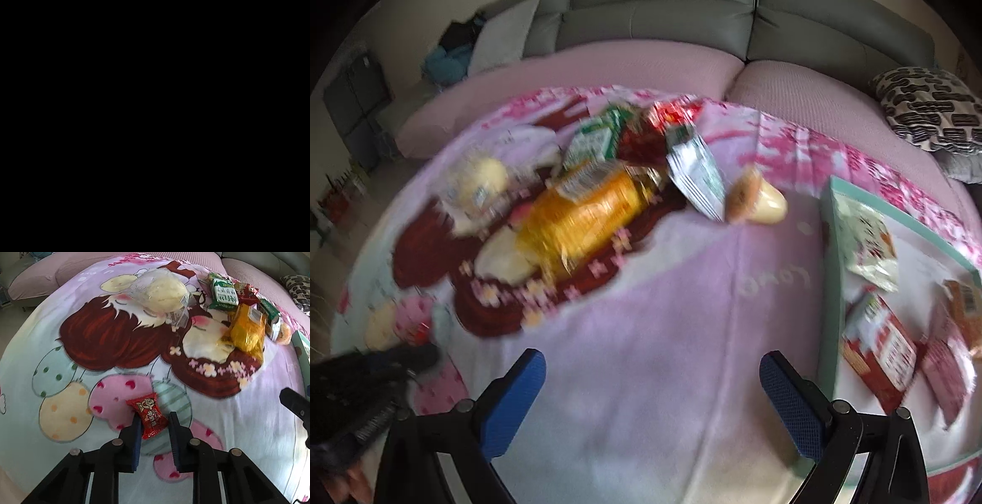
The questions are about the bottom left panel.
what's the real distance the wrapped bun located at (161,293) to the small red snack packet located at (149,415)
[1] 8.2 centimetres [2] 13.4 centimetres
[2]
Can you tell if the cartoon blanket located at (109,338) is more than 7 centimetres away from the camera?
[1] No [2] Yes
[2]
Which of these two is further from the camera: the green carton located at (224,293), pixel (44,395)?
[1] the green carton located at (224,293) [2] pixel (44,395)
[1]
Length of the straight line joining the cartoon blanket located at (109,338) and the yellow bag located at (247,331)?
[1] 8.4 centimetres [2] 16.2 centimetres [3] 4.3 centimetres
[2]
